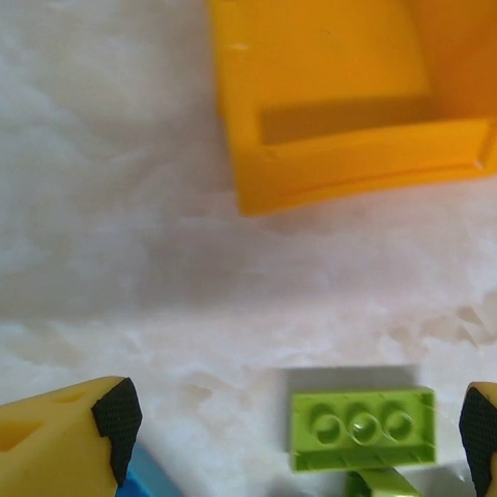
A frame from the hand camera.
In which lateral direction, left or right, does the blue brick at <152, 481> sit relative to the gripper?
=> The blue brick at <152, 481>? left.
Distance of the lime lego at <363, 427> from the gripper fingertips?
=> Approximately 3.8 inches.
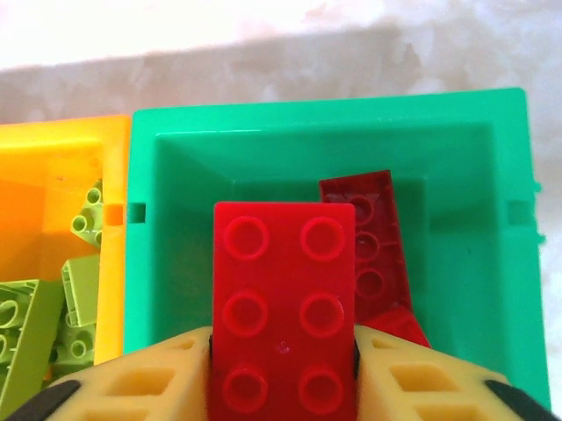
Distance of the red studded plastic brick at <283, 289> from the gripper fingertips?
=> Approximately 0.9 inches.
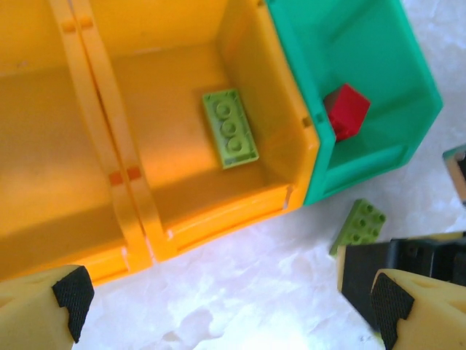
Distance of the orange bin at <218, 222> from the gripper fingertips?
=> Approximately 4.3 inches.
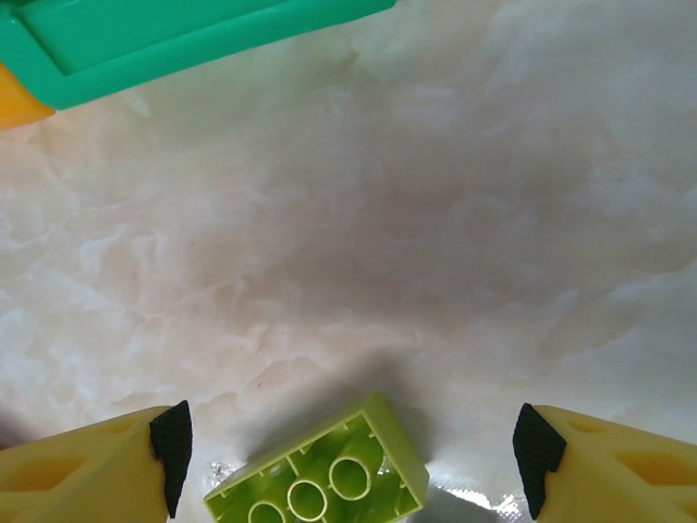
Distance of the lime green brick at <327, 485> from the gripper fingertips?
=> Approximately 1.9 inches.
